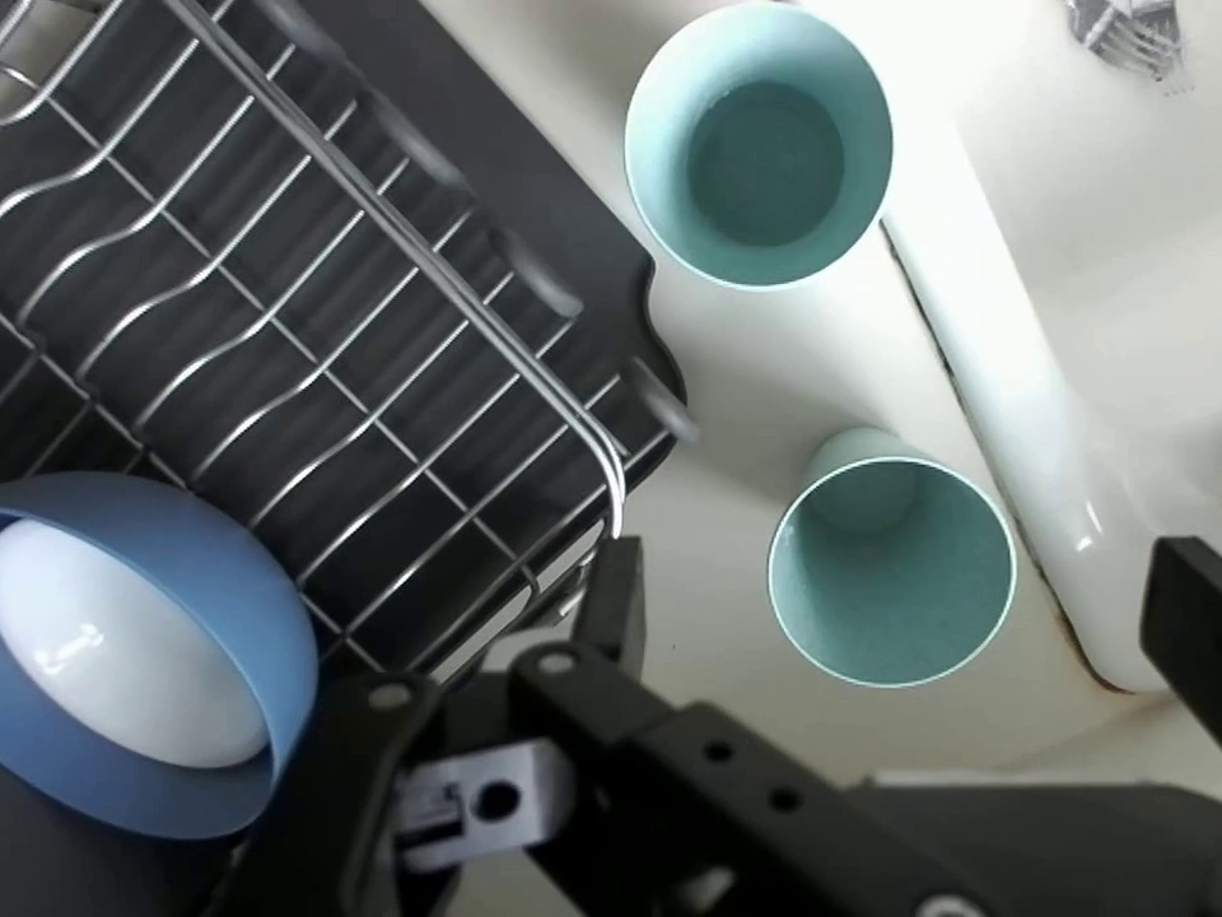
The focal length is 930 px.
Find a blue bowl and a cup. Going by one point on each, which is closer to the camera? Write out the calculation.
Blue bowl: at (158, 530), depth: about 35.0 cm
Cup: at (894, 545), depth: about 44.2 cm
Depths: 35.0 < 44.2
Answer: blue bowl
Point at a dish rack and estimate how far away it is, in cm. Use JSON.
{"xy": [232, 307], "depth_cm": 40.5}
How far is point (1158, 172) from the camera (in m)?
0.582
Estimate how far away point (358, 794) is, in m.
0.091
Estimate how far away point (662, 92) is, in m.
0.310
